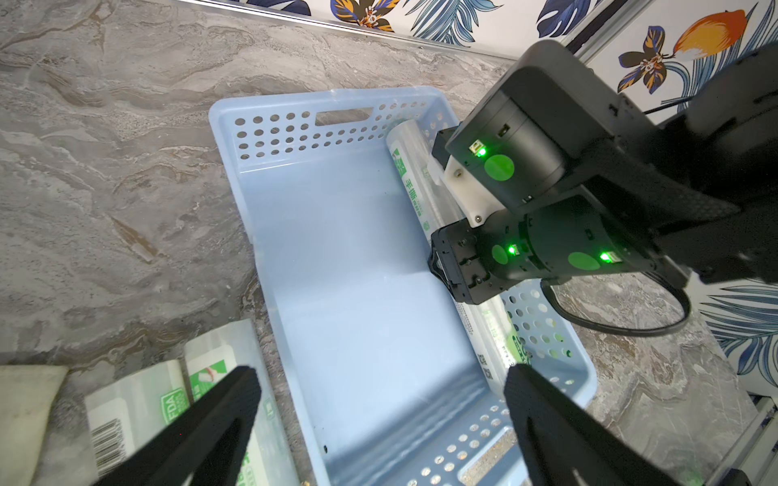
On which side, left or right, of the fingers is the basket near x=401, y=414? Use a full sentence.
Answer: In this image, the basket near x=401, y=414 sits on the gripper's right.
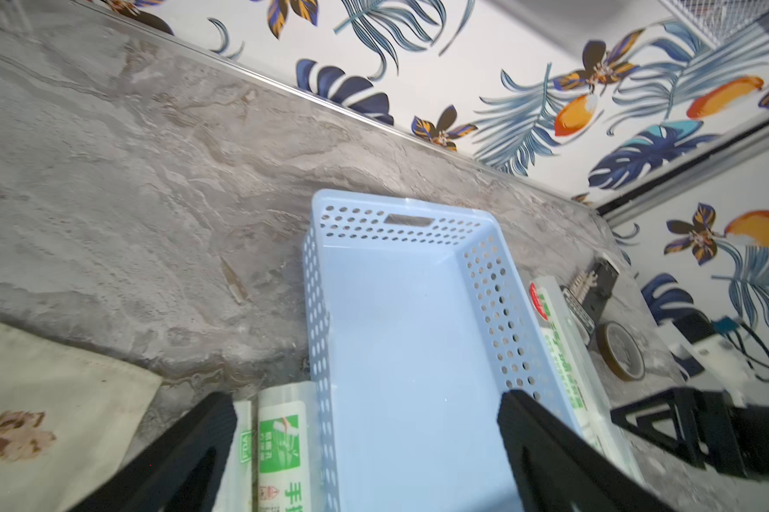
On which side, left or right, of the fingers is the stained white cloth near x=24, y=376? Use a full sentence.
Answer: In this image, the stained white cloth near x=24, y=376 sits on the gripper's left.
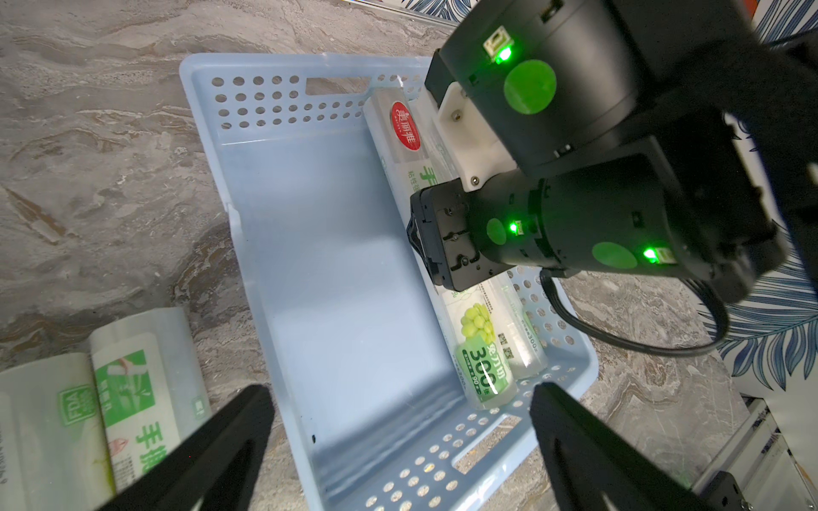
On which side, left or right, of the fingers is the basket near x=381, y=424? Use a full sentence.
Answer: In this image, the basket near x=381, y=424 sits on the gripper's left.
